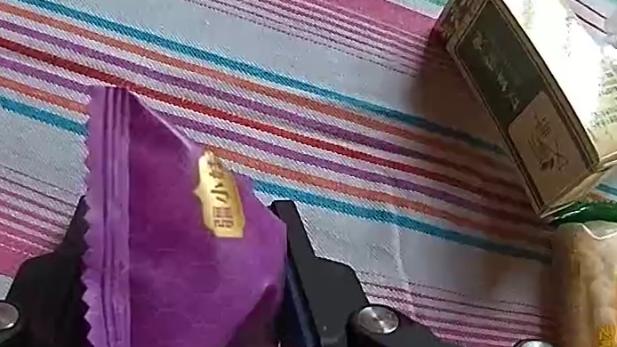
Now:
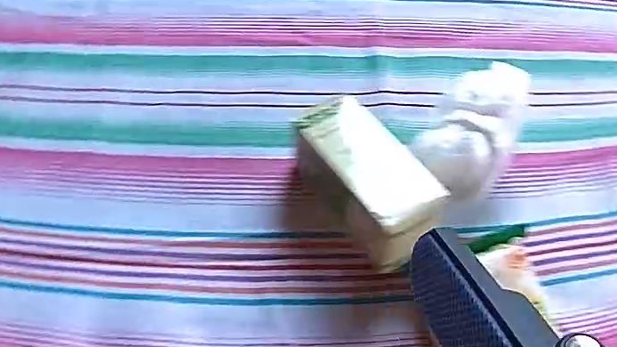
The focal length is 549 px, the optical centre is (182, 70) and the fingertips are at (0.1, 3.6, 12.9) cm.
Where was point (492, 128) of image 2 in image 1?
out of view
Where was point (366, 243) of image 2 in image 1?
[531, 167]
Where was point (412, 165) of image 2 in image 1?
out of view
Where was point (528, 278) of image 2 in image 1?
out of view
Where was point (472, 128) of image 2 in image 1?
out of view
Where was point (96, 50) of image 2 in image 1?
out of view
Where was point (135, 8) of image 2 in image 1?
out of view
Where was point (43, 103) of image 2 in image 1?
out of view
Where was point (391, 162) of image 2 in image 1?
[589, 62]
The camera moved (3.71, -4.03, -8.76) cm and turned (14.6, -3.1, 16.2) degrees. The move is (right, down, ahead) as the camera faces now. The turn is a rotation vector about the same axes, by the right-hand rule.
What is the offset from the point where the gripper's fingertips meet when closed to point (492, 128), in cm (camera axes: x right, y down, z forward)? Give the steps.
In image 1: out of view, so can't triangulate
Depth by eye ≈ 20.8 cm
Right of the camera ≈ 13.3 cm
Down from the camera ≈ 2.5 cm
From the fingertips = (right, down, depth) - fingertips = (13.3, 2.5, 20.8) - (0.1, 3.6, 12.9) = (13.2, -1.1, 7.9) cm
Between the fingers? no
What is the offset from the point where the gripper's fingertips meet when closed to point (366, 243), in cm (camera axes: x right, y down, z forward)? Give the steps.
In image 1: (531, 167)
Lens distortion: too large to triangulate
Depth by eye ≈ 20.0 cm
Right of the camera ≈ 7.2 cm
Down from the camera ≈ 6.8 cm
From the fingertips = (right, down, depth) - fingertips = (7.2, 6.8, 20.0) - (0.1, 3.6, 12.9) = (7.1, 3.2, 7.1) cm
Between the fingers? no
